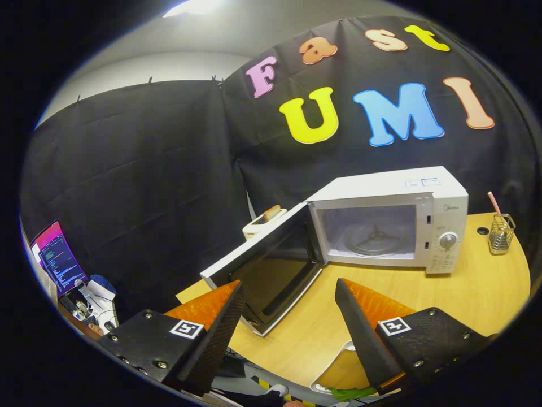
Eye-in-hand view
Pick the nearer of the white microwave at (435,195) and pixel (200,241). white microwave at (435,195)
